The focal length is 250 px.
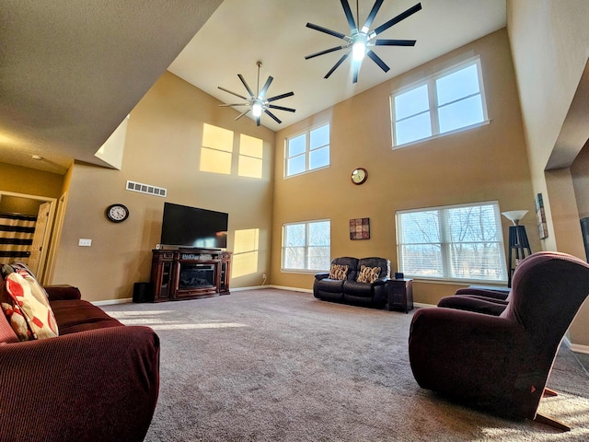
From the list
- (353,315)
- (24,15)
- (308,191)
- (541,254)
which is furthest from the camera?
(308,191)

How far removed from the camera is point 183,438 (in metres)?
1.27

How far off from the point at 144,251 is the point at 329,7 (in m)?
5.99

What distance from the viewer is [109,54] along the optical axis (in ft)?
7.80

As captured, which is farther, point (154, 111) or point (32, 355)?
point (154, 111)

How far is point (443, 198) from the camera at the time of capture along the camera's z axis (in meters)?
4.95

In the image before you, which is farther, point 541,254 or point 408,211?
point 408,211

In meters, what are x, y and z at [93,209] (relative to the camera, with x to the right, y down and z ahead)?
(-3.97, -0.23, 4.89)

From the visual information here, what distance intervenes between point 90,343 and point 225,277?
5.53m

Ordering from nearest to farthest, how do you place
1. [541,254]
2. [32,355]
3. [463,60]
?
1. [32,355]
2. [541,254]
3. [463,60]

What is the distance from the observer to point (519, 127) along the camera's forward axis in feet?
14.3

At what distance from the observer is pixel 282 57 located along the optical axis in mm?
5496

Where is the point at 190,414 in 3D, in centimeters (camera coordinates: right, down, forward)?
(-62, 114, 146)

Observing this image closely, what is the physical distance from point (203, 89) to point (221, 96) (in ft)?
1.54

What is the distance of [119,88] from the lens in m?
2.85

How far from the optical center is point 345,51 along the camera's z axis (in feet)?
17.3

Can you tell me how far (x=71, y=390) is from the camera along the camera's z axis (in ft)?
3.01

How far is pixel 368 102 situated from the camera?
6379 millimetres

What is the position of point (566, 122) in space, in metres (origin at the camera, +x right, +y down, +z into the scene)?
(2.41, -0.88, 2.19)

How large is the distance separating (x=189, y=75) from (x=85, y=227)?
4.31m

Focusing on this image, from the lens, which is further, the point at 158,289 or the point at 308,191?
the point at 308,191

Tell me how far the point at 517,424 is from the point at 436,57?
646cm

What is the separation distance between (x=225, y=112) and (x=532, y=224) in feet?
24.4
